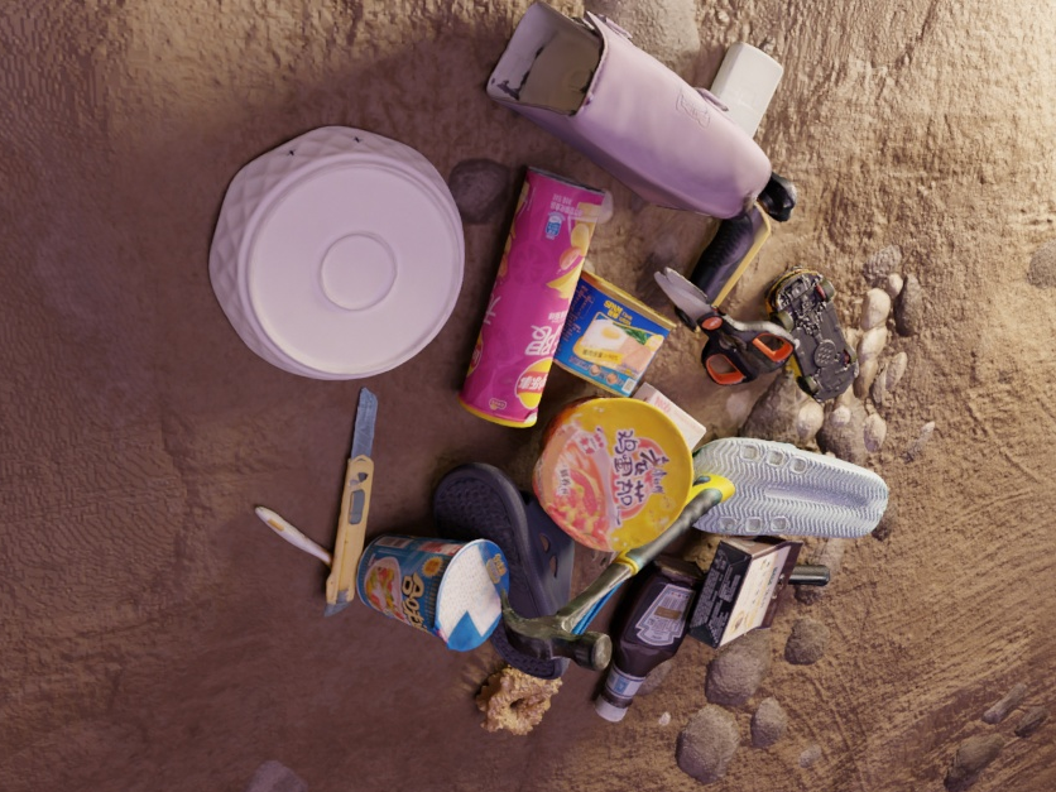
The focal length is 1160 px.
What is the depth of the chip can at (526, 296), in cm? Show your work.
Edge pixels: (570, 179), (490, 421)
True span parallel to the image plane ≈ 21.7 cm
Span in the image = √((570 - 490)² + (421 - 179)²) = 255 px
Distance from the camera = focal length × true span / span in the image = 1160 × 21.7 / 255 = 98.7 cm
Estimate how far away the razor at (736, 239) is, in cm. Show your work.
Edge pixels: (787, 179), (700, 290)
True span parallel to the image plane ≈ 13.3 cm
Span in the image = √((787 - 700)² + (290 - 179)²) = 141 px
Distance from the camera = focal length × true span / span in the image = 1160 × 13.3 / 141 = 109.4 cm
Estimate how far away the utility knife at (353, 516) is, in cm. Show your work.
Edge pixels: (374, 394), (336, 613)
True span parallel to the image plane ≈ 19.4 cm
Span in the image = √((374 - 336)² + (613 - 394)²) = 222 px
Distance from the camera = focal length × true span / span in the image = 1160 × 19.4 / 222 = 101.4 cm
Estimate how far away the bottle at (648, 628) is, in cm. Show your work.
Edge pixels: (671, 557), (616, 722)
True span parallel to the image plane ≈ 18.9 cm
Span in the image = √((671 - 616)² + (722 - 557)²) = 174 px
Distance from the camera = focal length × true span / span in the image = 1160 × 18.9 / 174 = 126.0 cm
